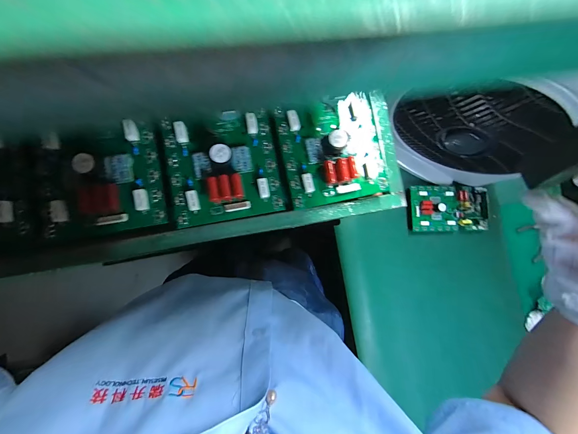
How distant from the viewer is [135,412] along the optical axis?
215 mm

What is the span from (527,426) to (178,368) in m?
0.351

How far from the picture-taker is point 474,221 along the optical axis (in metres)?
0.748

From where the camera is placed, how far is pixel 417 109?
1.856ft

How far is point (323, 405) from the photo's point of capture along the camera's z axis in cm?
23.6

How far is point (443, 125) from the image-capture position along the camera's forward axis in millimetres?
551

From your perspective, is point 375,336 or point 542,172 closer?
point 542,172

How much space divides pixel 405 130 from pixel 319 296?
44.0cm

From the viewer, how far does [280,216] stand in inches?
13.75

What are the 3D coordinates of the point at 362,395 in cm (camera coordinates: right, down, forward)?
(6.9, 16.7, 25.3)

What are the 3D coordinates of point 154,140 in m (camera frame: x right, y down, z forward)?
(-0.155, -0.088, 0.312)

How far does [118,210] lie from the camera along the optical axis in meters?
0.297

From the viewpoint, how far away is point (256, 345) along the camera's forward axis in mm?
276

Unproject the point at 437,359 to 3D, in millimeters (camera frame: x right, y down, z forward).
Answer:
(397, 381, 724)

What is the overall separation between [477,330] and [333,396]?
63.5cm

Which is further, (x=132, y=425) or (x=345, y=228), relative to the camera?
(x=345, y=228)

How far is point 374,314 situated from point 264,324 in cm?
56.8

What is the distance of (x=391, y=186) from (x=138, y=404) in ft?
1.165

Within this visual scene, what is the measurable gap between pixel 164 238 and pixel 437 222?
684 millimetres

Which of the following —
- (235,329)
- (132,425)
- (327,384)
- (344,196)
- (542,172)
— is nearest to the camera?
(542,172)

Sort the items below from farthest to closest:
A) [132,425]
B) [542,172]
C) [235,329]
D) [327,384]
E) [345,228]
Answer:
[345,228] → [235,329] → [327,384] → [132,425] → [542,172]

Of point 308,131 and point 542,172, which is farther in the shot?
point 308,131

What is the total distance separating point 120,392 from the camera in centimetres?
22.9
